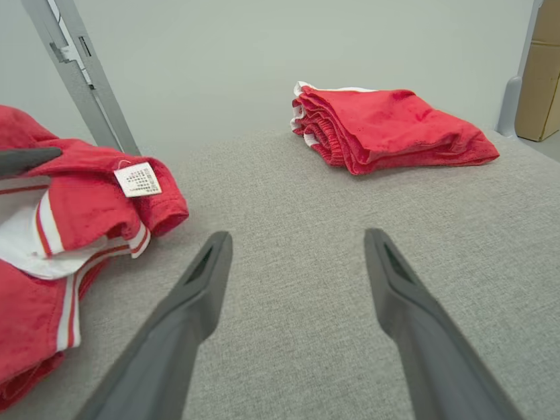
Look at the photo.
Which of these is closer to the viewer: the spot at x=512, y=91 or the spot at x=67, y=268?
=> the spot at x=67, y=268
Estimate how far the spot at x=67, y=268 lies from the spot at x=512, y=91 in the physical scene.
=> around 1058 millimeters
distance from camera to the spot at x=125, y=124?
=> around 702 millimeters
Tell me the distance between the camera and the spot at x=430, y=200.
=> around 278 millimeters
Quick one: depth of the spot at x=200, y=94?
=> around 702 millimeters
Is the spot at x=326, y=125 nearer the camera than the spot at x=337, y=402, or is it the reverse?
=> the spot at x=337, y=402
